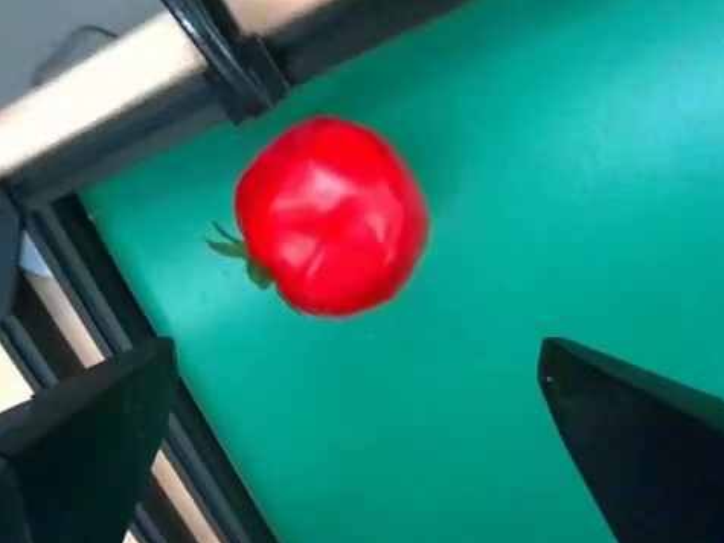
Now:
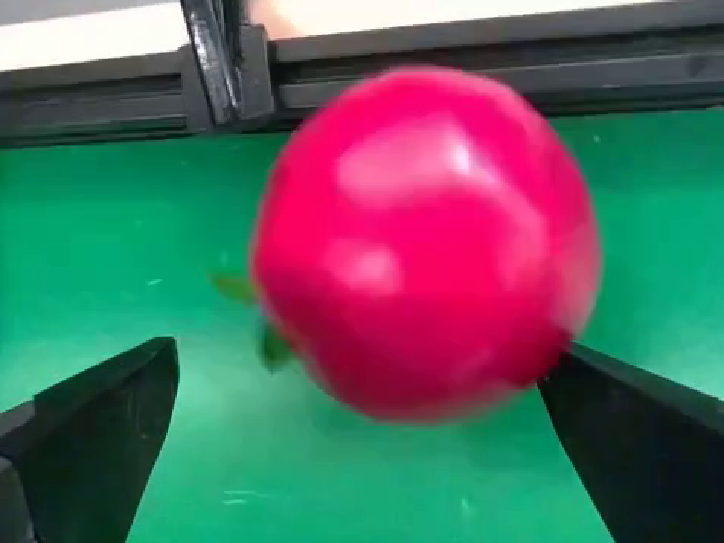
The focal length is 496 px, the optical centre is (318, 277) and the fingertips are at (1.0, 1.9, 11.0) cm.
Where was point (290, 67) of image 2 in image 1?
[287, 49]
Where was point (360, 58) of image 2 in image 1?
[330, 26]
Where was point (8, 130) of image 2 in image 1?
[95, 178]
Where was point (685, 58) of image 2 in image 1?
out of view
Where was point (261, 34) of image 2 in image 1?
[256, 37]
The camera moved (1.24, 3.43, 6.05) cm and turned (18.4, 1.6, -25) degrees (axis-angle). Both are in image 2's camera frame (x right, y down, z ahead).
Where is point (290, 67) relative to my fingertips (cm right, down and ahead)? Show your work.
Same point in image 1: (287, 49)
Lens distortion: small
Without the rotation = (287, 49) rotated by (-18.4, -1.6, 25) degrees = (335, 222)
Parallax in y = 222 - 67 = 155 px
Pixels from centre = 222 - 277 = -55 px
Depth = (focal length * move down - pixels from centre * move ahead) / parallax = (496 * 3.43 - (-55) * 6.05) / 155 = (1701.28 - (-332.75)) / 155 = 2034.03 / 155 = 13.1 cm
Right of the camera = (x - centre x) * depth / focal length = (290 - 318) * 13.1 / 496 = -0.7 cm
Down from the camera = (y - centre y) * depth / focal length = (67 - 277) * 13.1 / 496 = -5.5 cm
From the fingertips = (right, down, depth) - fingertips = (-0.7, -5.5, 13.1) - (1.0, 1.9, 11.0) = (-1.7, -7.4, 2.1) cm
Is that point where the fingertips would close? no
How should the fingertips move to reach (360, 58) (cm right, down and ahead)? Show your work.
Same point in image 1: (330, 26)
Lens distortion: small
Without the rotation = (330, 26) rotated by (-18.4, -1.6, 25) degrees = (379, 221)
Parallax in y = 221 - 58 = 163 px
Pixels from centre = 221 - 277 = -56 px
Depth = (focal length * move down - pixels from centre * move ahead) / parallax = (496 * 3.43 - (-56) * 6.05) / 163 = (1701.28 - (-338.8)) / 163 = 2040.08 / 163 = 12.5 cm
Right of the camera = (x - centre x) * depth / focal length = (360 - 318) * 12.5 / 496 = 1.1 cm
Down from the camera = (y - centre y) * depth / focal length = (58 - 277) * 12.5 / 496 = -5.5 cm
From the fingertips = (right, down, depth) - fingertips = (1.1, -5.5, 12.5) - (1.0, 1.9, 11.0) = (0.1, -7.4, 1.5) cm
Is that point where the fingertips would close? no
